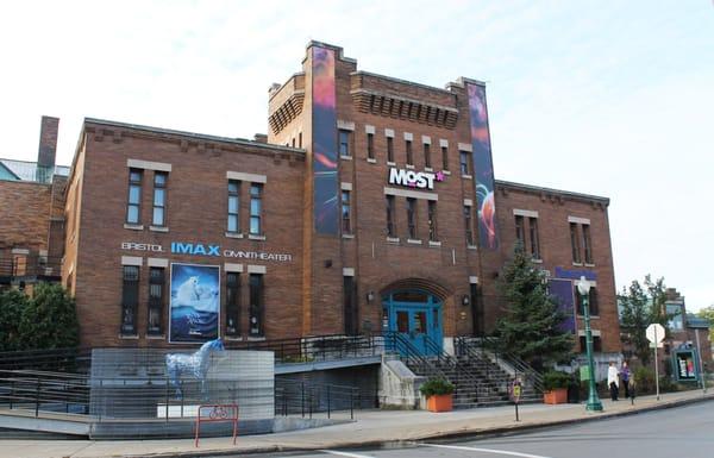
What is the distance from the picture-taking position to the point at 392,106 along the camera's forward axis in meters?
33.2

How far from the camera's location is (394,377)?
26703 millimetres

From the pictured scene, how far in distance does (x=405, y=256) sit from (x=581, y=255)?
12886mm

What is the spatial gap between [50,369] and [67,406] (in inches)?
124

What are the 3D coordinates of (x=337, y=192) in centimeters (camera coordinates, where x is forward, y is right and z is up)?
(3077, -88, 165)

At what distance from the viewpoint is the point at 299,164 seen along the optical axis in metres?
31.3

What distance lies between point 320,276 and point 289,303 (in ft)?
5.86

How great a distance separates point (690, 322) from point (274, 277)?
53.2 metres

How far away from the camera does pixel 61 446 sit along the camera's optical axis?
15.5 metres

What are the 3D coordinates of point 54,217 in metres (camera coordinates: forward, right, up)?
(34.09, -15.02, 0.59)

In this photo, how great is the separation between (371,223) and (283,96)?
7.99 m

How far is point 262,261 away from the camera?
96.6 ft

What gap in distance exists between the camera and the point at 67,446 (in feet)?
50.8

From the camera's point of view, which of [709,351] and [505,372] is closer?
[505,372]

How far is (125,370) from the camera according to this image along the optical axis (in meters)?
18.2

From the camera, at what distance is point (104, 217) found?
2673 cm

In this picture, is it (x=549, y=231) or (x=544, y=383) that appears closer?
(x=544, y=383)

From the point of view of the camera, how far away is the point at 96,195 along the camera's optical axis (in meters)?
26.7

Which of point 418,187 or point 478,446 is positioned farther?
point 418,187

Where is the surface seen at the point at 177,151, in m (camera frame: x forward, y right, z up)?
(28.67, -7.47, 3.23)

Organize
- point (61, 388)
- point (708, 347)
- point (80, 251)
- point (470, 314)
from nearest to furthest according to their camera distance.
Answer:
point (61, 388) < point (80, 251) < point (470, 314) < point (708, 347)

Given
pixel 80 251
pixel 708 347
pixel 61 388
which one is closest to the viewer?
pixel 61 388

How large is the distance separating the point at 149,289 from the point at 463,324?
14656 mm
